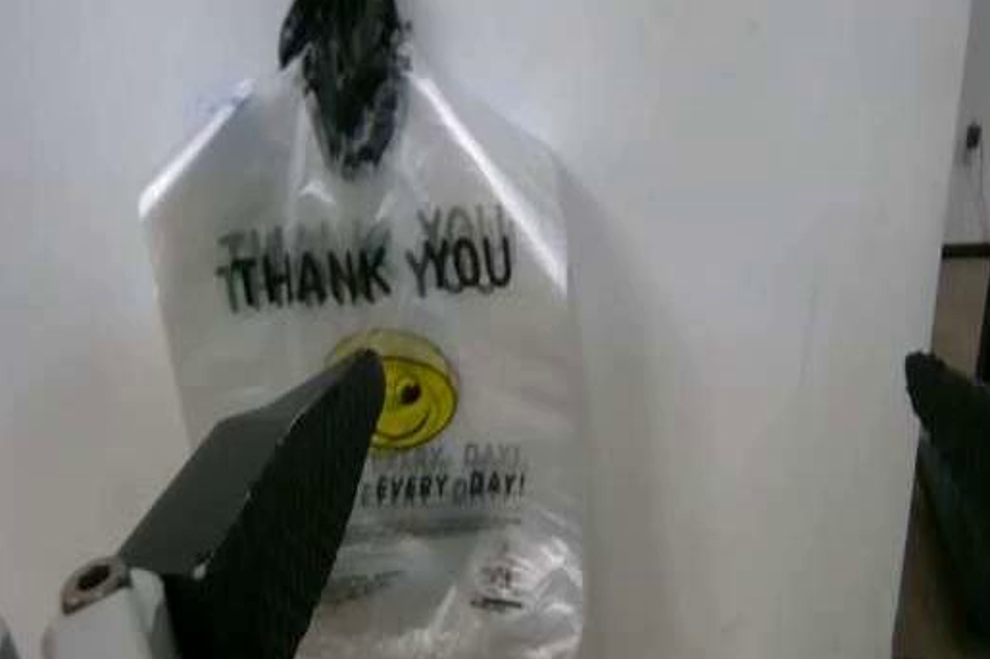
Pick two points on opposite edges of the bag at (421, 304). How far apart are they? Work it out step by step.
Real span ≈ 32.3 cm
Edge pixels: (166, 328), (568, 291)
Apparent span = √((568 - 166)² + (328 - 291)²) = 404 px
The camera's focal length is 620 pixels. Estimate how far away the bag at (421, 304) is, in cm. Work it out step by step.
Depth = focal length · real span / apparent span = 620 · 32.3 / 404 = 49.6 cm
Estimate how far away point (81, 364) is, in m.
0.532
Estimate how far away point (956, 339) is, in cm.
186.8
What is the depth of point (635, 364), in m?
0.564
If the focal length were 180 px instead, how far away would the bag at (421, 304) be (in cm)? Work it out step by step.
Depth = focal length · real span / apparent span = 180 · 32.3 / 404 = 14.4 cm
